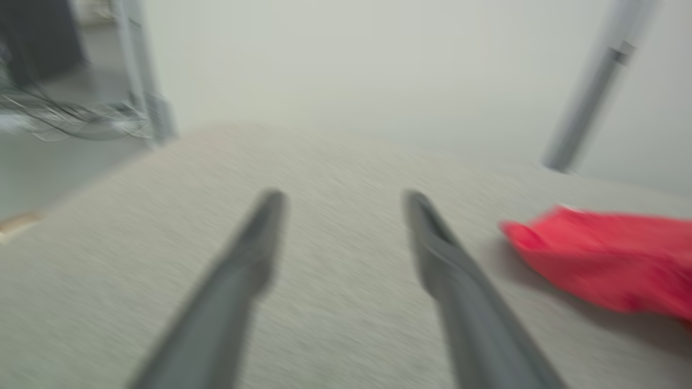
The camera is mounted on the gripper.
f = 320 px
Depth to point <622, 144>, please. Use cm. 60.7
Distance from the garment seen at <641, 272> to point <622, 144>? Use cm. 57.8
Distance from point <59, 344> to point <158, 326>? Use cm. 5.4
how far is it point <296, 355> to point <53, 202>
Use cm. 100.0
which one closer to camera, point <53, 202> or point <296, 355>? point <296, 355>
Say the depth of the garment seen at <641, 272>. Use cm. 19.2
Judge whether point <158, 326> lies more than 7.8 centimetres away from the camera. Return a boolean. True
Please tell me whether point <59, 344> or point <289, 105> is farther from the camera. point <289, 105>
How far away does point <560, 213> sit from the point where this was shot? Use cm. 26.7
